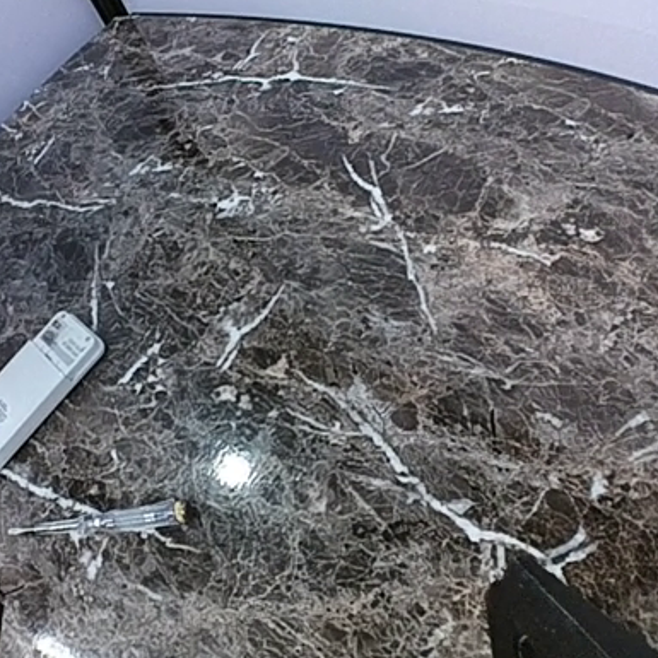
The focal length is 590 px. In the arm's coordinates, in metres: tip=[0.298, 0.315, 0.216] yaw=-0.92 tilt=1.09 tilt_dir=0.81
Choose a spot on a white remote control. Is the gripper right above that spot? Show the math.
White remote control: at (62, 354)
Spot straight below the gripper: (374, 636)
Offset right in the picture ≈ -0.199 m
Offset up in the picture ≈ 0.191 m
Picture right, in the arm's axes = (cos(yaw), sin(yaw)) = (cos(-0.92), sin(-0.92)) = (0.606, -0.796)
Picture up, in the arm's axes = (-sin(yaw), cos(yaw)) = (0.796, 0.606)
Move = offset right × picture right + offset up × picture up = -0.199 × (0.606, -0.796) + 0.191 × (0.796, 0.606) = (0.031, 0.274) m
Goal = tip + move = (0.298, 0.315) + (0.031, 0.274) = (0.329, 0.589) m
Distance to move = √(0.031² + 0.274²) = 0.276 m
Lined up (within 0.02 m)? 0.276 ≥ 0.02, so no
